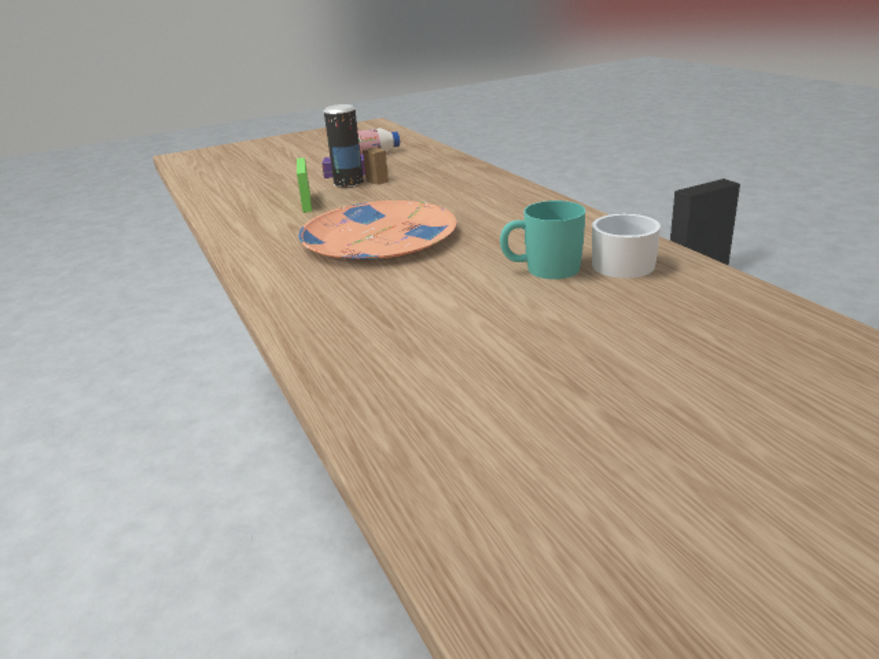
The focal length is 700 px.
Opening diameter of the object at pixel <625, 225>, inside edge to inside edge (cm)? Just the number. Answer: 7
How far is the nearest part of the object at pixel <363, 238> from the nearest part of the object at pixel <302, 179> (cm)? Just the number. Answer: 7
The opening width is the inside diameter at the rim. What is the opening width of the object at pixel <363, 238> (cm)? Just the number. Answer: 22
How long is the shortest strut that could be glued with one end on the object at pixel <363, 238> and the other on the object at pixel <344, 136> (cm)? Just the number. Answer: 14
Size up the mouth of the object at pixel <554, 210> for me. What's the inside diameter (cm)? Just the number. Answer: 7
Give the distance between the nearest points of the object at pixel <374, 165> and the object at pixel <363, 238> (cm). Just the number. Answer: 14
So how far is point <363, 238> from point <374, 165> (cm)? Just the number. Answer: 26
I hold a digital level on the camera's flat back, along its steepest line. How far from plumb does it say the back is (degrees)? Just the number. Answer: 29
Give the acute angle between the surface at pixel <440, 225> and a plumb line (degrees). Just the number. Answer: 68
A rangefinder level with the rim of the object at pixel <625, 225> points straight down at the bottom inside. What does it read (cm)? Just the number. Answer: 5
